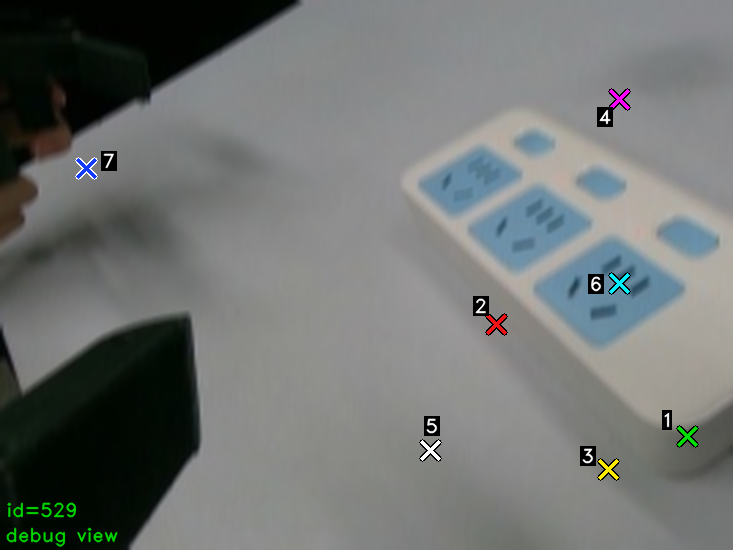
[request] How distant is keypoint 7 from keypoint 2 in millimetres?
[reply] About 399 millimetres.
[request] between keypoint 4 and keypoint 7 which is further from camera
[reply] Keypoint 7.
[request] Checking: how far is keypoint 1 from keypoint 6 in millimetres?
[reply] About 52 millimetres.
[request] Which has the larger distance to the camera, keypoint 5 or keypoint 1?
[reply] Keypoint 5.
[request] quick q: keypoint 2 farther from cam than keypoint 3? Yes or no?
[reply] Yes.
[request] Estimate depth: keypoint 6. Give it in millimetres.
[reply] About 176 millimetres.
